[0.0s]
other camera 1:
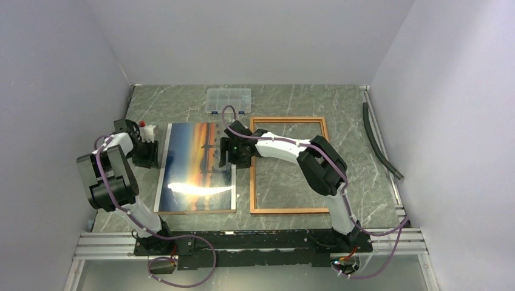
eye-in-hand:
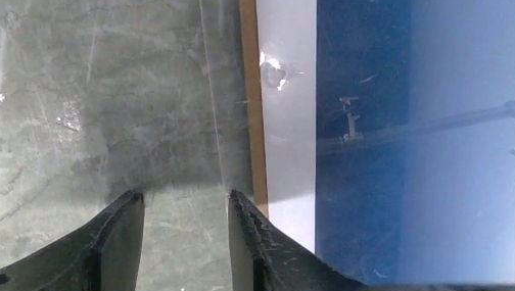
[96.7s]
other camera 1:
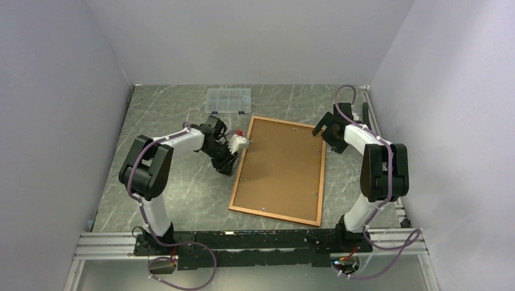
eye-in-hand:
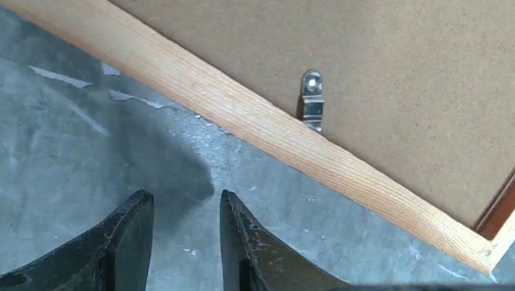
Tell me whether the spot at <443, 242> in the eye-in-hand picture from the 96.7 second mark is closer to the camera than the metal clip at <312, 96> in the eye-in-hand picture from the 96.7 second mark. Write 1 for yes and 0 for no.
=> 0
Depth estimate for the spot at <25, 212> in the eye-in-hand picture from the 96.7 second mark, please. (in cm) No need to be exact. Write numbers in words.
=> thirteen centimetres
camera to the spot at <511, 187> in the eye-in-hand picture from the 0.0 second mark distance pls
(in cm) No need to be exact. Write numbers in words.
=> eighteen centimetres
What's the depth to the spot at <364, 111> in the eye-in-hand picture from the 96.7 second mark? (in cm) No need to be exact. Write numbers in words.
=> seventeen centimetres
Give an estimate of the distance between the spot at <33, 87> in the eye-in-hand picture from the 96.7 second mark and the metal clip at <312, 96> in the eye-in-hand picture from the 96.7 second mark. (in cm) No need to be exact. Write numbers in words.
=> nine centimetres
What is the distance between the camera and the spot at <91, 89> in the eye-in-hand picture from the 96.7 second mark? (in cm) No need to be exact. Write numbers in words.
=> thirteen centimetres
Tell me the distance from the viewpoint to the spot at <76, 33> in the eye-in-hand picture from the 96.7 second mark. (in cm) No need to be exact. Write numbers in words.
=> eleven centimetres
